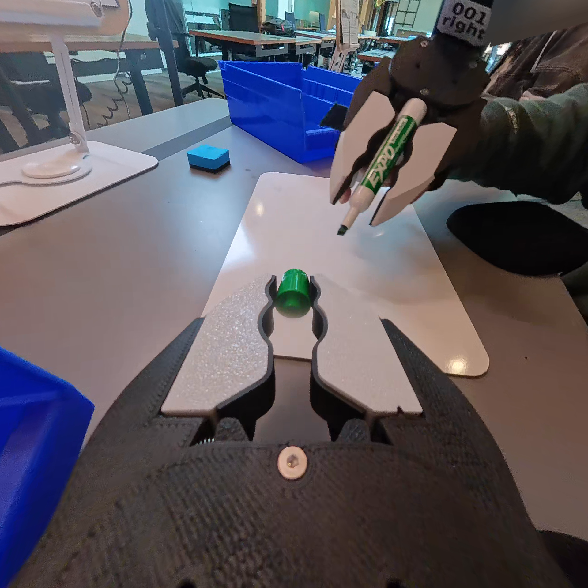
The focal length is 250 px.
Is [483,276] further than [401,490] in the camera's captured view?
Yes

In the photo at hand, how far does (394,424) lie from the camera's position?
61mm

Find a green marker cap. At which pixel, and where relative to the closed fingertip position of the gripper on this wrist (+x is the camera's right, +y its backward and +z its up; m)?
(292,297), offset (0.000, 0.026, -0.011)

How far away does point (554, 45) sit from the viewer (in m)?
0.70

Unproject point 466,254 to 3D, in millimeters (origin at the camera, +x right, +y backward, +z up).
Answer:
(203, -290, 46)

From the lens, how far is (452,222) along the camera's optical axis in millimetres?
320

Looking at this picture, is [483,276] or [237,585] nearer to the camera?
[237,585]

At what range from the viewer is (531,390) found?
181mm

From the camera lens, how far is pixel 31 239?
0.25 metres

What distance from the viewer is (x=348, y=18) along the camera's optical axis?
0.87 meters

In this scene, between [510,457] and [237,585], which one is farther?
[510,457]

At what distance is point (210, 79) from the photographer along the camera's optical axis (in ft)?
13.33

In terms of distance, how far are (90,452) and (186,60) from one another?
175.14 inches

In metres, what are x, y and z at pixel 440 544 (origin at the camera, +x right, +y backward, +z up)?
(0.024, -0.040, -0.041)

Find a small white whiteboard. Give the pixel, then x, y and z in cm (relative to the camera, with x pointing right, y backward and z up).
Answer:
(346, 273), at (5.3, -25.0, 2.0)

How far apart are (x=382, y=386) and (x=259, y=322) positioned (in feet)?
0.15

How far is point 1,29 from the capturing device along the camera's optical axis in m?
0.23

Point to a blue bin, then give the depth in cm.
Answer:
(286, 105), 39.2 cm

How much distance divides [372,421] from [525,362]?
214 millimetres

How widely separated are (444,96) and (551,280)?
0.23m
